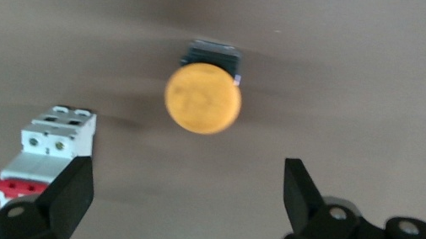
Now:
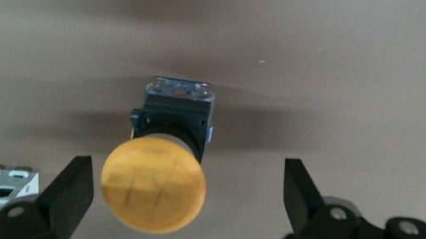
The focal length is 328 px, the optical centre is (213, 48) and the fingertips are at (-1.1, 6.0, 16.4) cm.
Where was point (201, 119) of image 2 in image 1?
[231, 65]
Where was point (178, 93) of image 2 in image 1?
[213, 50]
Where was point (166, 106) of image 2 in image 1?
[205, 55]
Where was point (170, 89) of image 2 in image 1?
[207, 47]
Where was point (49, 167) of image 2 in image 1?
[105, 109]
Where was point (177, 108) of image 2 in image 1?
[213, 57]
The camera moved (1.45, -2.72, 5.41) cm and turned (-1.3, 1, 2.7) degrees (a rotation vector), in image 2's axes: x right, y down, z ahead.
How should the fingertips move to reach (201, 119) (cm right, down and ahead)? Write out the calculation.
Match in image 1: (231, 65)
Lens distortion: small
Corrected for the turn = (231, 65) rotated by (1.3, -1, -2.7) degrees = (226, 57)
Shift in y = 57 - 119 = -62 px
Pixels from centre = 57 - 48 = 9 px
Depth = (focal length · move down - pixels from centre · move ahead) / shift = (328 · (-2.72) - 9 · 5.41) / (-62) = (-892.16 - 48.69) / (-62) = -940.85 / (-62) = 15.2 cm
Right of the camera = (x - centre x) · depth / focal length = (201 - 213) · 15.2 / 328 = -0.6 cm
Down from the camera = (y - centre y) · depth / focal length = (119 - 48) · 15.2 / 328 = 3.3 cm
From the fingertips = (right, down, depth) - fingertips = (-0.6, 3.3, 15.2) - (-1.1, 6.0, 16.4) = (0.5, -2.7, -1.2) cm
Between the fingers? no
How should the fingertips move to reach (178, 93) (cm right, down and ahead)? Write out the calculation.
Match in image 1: (213, 50)
Lens distortion: small
Corrected for the turn = (213, 50) rotated by (1.3, -1, -2.7) degrees = (207, 43)
Shift in y = 43 - 93 = -50 px
Pixels from centre = 43 - 48 = -5 px
Depth = (focal length · move down - pixels from centre · move ahead) / shift = (328 · (-2.72) - (-5) · 5.41) / (-50) = (-892.16 - (-27.05)) / (-50) = -865.11 / (-50) = 17.3 cm
Right of the camera = (x - centre x) · depth / focal length = (178 - 213) · 17.3 / 328 = -1.8 cm
Down from the camera = (y - centre y) · depth / focal length = (93 - 48) · 17.3 / 328 = 2.4 cm
From the fingertips = (right, down, depth) - fingertips = (-1.8, 2.4, 17.3) - (-1.1, 6.0, 16.4) = (-0.7, -3.6, 0.9) cm
Between the fingers? no
